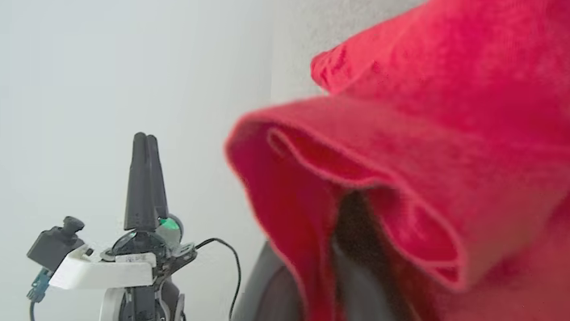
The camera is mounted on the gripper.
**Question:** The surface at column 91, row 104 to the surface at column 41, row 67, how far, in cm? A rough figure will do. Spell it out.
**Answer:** twelve centimetres

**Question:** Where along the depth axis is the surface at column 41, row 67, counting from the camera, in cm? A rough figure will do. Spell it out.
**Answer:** eighty-three centimetres

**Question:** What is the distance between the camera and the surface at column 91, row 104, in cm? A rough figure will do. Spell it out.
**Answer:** eighty-four centimetres

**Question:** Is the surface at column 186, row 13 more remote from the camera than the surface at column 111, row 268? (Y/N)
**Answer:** Y

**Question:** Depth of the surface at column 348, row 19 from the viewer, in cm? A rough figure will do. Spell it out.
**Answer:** thirty-six centimetres

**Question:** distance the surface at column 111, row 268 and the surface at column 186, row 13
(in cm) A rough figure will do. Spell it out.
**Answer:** seventy-six centimetres

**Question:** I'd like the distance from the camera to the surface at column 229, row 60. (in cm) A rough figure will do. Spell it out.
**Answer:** ninety-one centimetres

